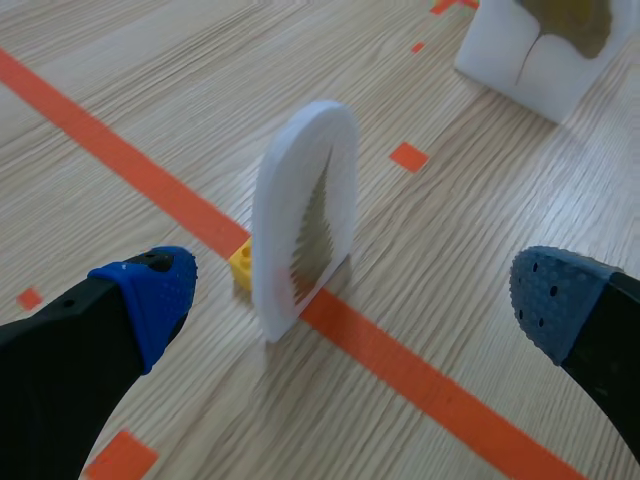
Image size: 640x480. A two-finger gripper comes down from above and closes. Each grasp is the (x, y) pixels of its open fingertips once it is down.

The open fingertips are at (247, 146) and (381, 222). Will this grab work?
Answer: Yes

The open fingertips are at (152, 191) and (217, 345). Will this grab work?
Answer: No

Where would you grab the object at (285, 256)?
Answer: [[236, 158], [371, 229]]

